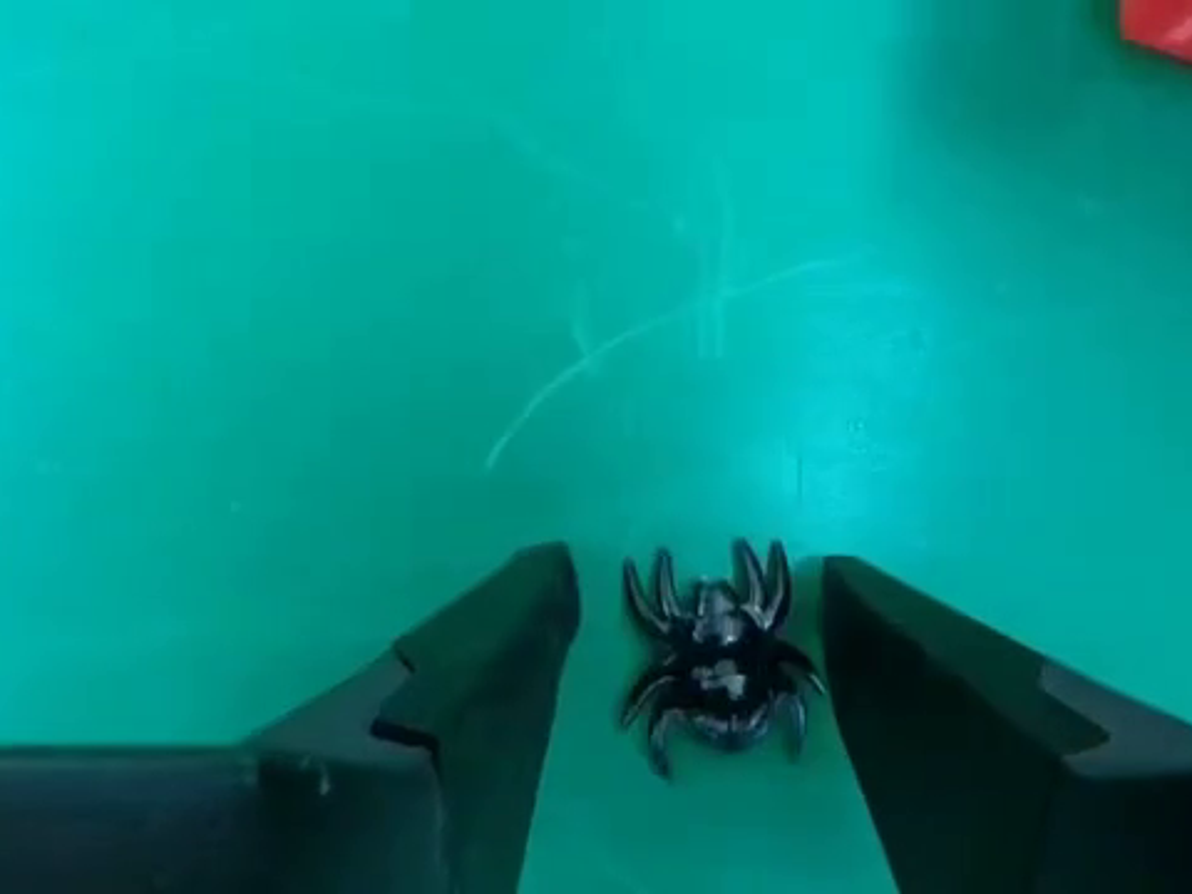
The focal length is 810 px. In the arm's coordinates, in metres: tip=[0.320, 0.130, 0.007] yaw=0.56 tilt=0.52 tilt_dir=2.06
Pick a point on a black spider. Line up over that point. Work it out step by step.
Black spider: at (713, 659)
Where the gripper would land: (698, 587)
Offset right in the picture ~ 0.001 m
Offset up in the picture ~ -0.009 m
Picture right, in the arm's axes = (cos(yaw), sin(yaw)) = (cos(0.56), sin(0.56)) = (0.847, 0.531)
Picture up, in the arm's axes = (-sin(yaw), cos(yaw)) = (-0.531, 0.847)
Move = offset right * picture right + offset up * picture up = 0.001 * (0.847, 0.531) + (-0.009) * (-0.531, 0.847) = (0.006, -0.007) m
New position = tip + move = (0.320, 0.130) + (0.006, -0.007) = (0.326, 0.123) m
Distance to move = sqrt(0.006**2 + (-0.007)**2) = 0.009 m
Lined up already (within 0.02 m)? 0.009 < 0.02, so yes
